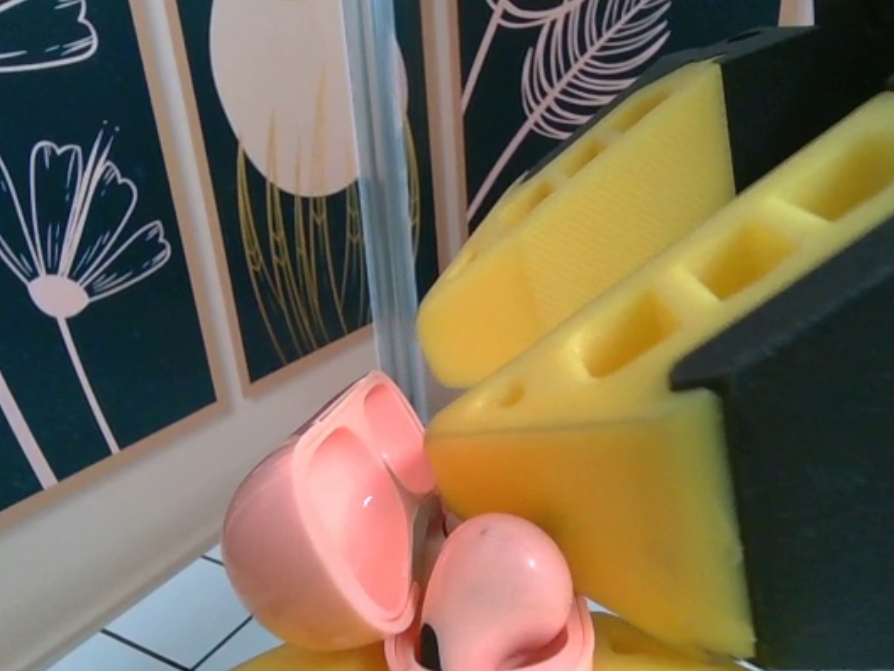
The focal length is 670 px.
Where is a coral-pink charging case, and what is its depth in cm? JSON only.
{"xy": [317, 532], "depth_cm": 5.9}
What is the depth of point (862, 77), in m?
0.101
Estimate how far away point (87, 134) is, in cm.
48.5
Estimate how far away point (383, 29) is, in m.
0.706
